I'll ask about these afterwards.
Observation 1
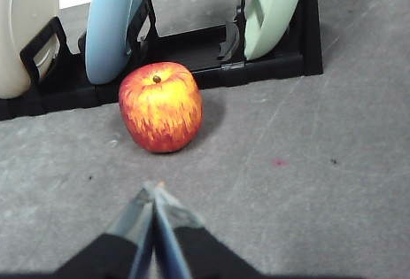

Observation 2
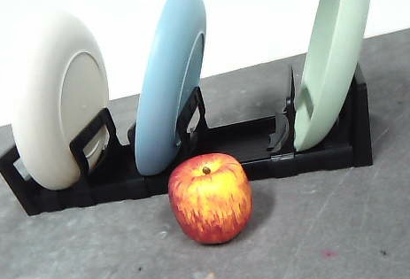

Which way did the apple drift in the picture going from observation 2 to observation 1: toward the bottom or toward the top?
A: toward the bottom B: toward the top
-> B: toward the top
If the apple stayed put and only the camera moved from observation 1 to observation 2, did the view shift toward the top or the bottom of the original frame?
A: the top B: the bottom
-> A: the top
